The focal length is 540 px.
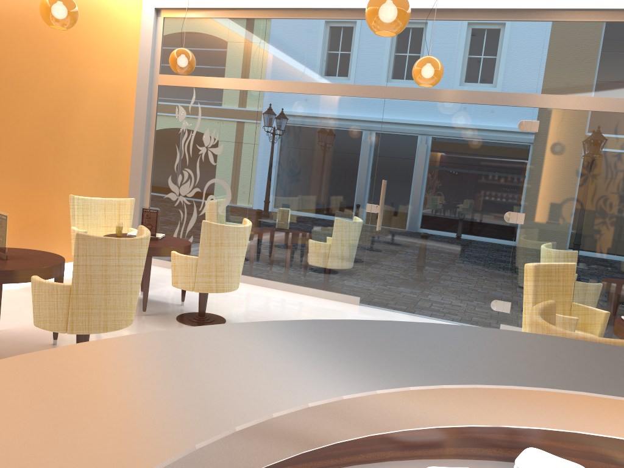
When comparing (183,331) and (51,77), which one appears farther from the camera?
(51,77)

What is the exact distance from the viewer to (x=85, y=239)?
3323 mm

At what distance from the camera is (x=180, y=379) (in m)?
1.07

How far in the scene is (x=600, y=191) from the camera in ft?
18.5

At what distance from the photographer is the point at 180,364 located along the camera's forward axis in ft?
3.78

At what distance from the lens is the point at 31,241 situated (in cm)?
617

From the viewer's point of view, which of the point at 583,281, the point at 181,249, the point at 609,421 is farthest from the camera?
the point at 583,281

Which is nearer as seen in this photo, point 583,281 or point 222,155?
point 583,281

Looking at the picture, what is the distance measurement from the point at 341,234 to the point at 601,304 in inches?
116

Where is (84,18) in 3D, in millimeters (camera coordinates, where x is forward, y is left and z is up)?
(6424, 2706, 2561)

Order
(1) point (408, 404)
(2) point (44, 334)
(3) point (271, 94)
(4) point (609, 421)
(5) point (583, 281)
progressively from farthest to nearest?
(3) point (271, 94)
(5) point (583, 281)
(2) point (44, 334)
(4) point (609, 421)
(1) point (408, 404)

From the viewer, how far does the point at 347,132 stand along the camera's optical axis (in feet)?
21.4

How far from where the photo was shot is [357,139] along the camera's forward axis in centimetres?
650

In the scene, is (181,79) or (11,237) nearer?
(11,237)

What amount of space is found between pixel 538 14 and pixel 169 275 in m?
5.34

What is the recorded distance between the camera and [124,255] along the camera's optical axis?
3.51m

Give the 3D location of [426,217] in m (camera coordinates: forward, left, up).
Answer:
(6.28, -1.33, 0.19)

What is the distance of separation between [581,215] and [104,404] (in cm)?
578

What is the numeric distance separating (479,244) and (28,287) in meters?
4.95

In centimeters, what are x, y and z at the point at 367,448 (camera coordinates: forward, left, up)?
(137, -14, -54)

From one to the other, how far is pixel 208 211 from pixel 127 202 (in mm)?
1236

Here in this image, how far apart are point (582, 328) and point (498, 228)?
65.2 inches

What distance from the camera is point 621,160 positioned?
5.55 meters
